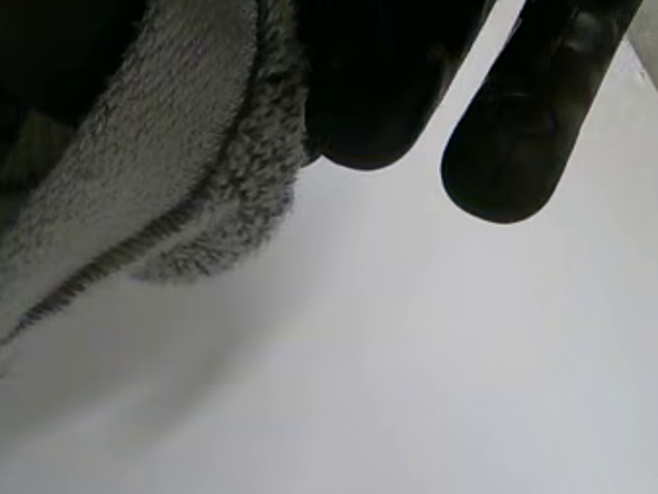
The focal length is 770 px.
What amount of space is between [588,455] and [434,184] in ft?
0.406

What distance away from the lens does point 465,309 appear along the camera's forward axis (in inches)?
11.66

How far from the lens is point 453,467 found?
0.257 metres

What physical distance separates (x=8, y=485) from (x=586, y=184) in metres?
0.350

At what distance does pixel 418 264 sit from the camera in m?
0.287

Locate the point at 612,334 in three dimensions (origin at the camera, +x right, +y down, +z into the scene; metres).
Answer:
(0.132, 0.041, 0.373)

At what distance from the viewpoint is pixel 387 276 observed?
27.1 centimetres

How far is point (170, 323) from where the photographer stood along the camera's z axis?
202 mm

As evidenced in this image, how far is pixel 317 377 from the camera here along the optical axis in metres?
0.230

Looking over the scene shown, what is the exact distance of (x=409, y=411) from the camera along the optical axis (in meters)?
0.252

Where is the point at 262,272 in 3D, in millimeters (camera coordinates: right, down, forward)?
(-20, 8, 232)

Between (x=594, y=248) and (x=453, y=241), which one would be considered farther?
(x=594, y=248)

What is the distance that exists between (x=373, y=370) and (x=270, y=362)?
0.138ft

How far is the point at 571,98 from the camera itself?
0.378 ft

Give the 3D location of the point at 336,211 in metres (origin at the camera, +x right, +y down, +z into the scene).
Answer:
(0.002, -0.012, 0.266)

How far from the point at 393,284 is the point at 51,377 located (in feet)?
0.432

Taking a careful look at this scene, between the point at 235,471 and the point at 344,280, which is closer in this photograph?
the point at 235,471

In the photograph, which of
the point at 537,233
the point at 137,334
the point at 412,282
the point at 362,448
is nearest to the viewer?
the point at 137,334

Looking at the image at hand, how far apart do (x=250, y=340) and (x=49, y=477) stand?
0.231 feet

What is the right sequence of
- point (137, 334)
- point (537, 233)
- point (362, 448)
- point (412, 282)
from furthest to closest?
point (537, 233) → point (412, 282) → point (362, 448) → point (137, 334)

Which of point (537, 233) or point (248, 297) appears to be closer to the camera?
point (248, 297)

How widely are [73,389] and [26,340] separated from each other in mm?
16

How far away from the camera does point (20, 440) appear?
0.532 feet
